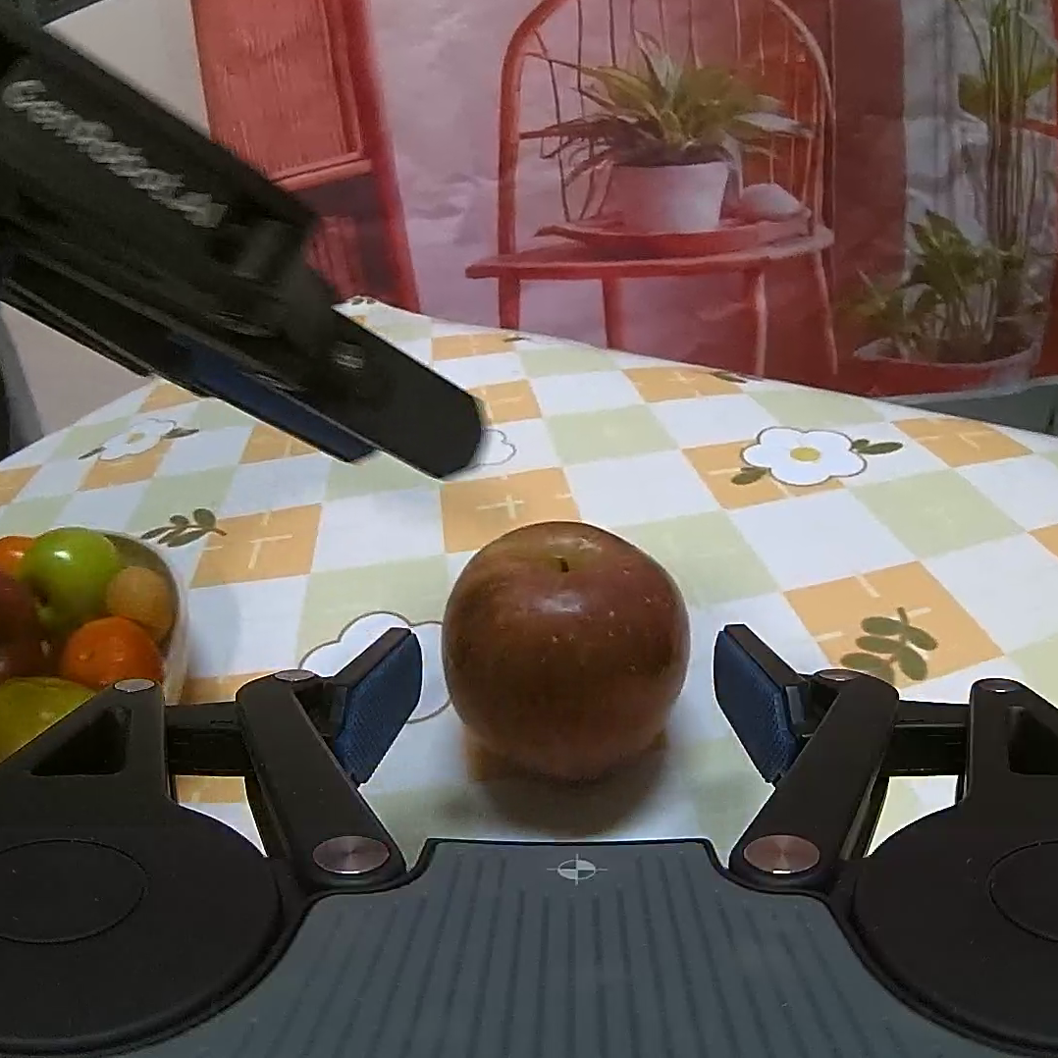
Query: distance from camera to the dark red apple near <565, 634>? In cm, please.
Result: 15.4cm
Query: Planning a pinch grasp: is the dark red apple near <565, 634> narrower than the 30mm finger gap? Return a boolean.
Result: False
